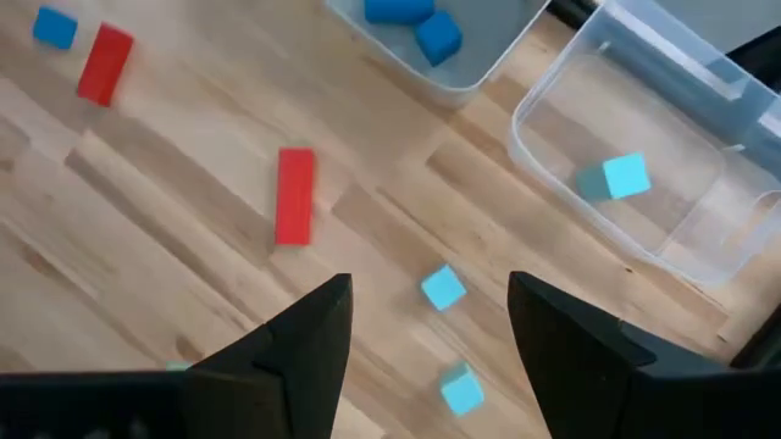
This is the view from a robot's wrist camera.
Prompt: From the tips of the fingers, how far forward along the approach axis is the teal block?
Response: Around 208 mm.

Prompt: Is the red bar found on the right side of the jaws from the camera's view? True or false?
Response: False.

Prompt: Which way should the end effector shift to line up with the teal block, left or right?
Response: Right.

